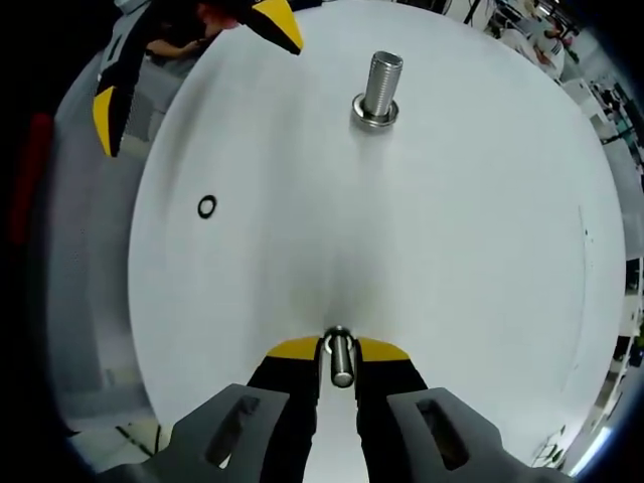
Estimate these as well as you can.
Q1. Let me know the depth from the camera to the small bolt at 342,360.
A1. About 88 millimetres from the camera.

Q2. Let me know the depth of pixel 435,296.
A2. About 136 millimetres from the camera.

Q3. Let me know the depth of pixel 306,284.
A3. About 140 millimetres from the camera.

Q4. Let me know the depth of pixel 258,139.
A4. About 154 millimetres from the camera.

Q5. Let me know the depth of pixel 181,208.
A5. About 149 millimetres from the camera.

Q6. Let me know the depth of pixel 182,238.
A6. About 146 millimetres from the camera.

